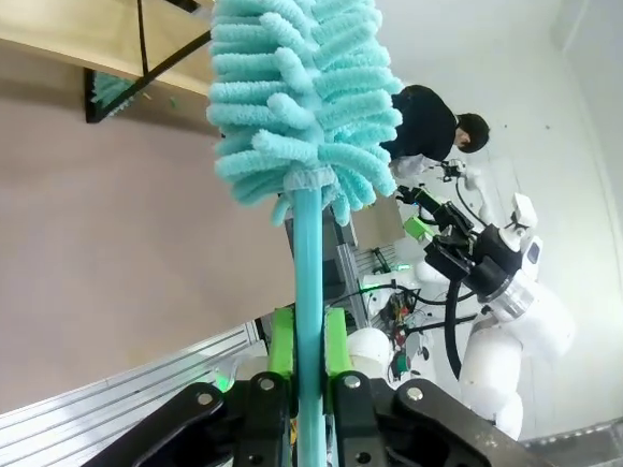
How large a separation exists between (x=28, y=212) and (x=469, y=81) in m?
3.51

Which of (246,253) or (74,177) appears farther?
(246,253)

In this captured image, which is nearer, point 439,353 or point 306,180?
point 306,180

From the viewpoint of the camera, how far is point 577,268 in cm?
283.6

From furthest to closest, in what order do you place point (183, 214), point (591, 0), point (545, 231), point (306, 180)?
point (545, 231)
point (591, 0)
point (183, 214)
point (306, 180)

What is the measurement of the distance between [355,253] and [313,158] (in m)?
1.96

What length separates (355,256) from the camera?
205.7 centimetres

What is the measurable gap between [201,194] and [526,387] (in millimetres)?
3533

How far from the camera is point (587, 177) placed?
273.2cm

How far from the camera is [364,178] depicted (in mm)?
142

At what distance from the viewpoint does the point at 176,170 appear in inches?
30.61

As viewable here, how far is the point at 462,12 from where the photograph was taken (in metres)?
2.44

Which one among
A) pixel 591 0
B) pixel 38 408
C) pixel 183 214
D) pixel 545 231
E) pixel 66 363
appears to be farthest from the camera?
pixel 545 231

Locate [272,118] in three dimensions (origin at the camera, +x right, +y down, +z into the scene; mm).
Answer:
(-12, -36, 117)

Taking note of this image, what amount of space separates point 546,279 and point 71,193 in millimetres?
3480

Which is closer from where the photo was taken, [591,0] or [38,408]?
[38,408]

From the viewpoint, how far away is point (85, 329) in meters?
0.50

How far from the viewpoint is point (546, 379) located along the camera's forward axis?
9.835 feet

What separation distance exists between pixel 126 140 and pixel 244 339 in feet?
2.05

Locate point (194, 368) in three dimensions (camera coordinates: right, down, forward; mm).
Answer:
(-274, 320, 857)

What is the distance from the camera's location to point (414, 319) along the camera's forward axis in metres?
2.56

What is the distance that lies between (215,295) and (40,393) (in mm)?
431

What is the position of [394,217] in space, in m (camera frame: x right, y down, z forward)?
(0.593, -0.115, 2.736)
